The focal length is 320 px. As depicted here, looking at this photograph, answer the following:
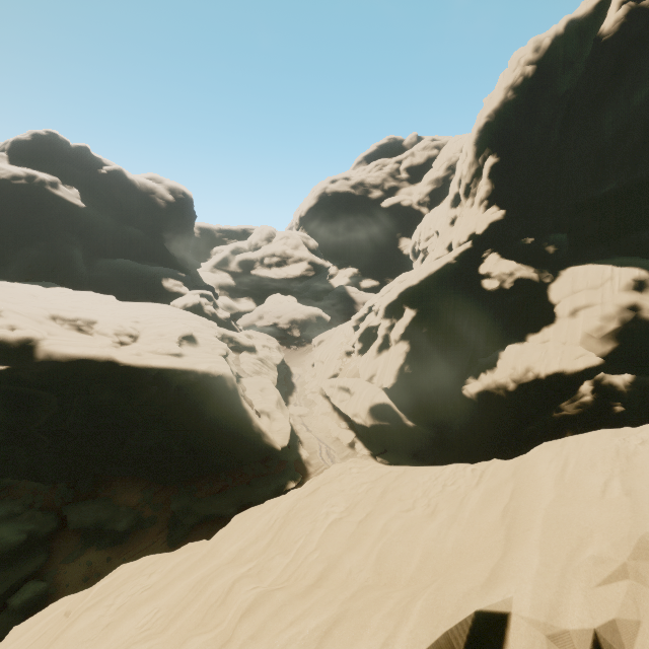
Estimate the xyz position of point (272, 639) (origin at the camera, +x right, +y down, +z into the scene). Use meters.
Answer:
(-1.00, 6.05, 6.24)

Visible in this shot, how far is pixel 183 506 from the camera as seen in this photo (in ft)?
78.4

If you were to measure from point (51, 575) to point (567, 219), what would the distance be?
168 ft

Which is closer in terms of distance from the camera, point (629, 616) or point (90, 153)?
point (629, 616)

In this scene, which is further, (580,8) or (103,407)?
(580,8)

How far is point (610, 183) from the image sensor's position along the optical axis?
109ft

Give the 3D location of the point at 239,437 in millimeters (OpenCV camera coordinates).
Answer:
(-6931, 9255, 26562)

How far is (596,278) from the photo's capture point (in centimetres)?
2628

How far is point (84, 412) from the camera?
2264cm

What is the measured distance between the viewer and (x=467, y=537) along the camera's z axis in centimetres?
796

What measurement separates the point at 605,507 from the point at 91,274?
61041 mm

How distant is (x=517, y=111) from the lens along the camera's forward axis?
32.7 m

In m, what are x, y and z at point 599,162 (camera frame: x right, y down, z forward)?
(27.08, -15.91, 31.92)

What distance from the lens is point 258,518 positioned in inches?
471

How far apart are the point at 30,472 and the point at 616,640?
3146cm

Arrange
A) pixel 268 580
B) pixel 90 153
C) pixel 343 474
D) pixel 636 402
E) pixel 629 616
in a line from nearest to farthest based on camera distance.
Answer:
1. pixel 629 616
2. pixel 268 580
3. pixel 343 474
4. pixel 636 402
5. pixel 90 153

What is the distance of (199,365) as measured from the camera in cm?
2766

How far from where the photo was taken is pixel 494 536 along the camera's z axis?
7.27 meters

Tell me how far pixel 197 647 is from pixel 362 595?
370 centimetres

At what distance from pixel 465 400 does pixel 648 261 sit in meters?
18.3

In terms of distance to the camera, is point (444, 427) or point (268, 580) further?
point (444, 427)

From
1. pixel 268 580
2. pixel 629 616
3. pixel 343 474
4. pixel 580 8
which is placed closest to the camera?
pixel 629 616

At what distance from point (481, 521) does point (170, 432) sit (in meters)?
22.9
